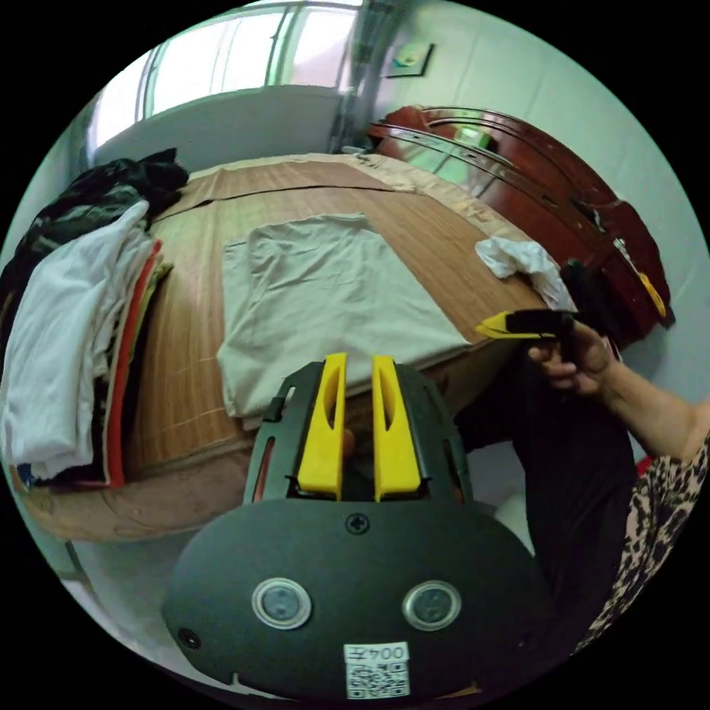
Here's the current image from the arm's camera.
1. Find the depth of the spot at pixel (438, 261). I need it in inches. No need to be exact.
18 in
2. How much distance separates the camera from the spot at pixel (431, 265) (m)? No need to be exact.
0.45 m
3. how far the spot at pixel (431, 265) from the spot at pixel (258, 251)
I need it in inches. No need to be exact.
15 in
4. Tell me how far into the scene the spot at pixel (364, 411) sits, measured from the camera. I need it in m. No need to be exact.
0.25 m
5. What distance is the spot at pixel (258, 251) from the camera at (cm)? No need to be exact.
33 cm
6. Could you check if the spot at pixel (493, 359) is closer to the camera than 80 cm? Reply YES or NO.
YES
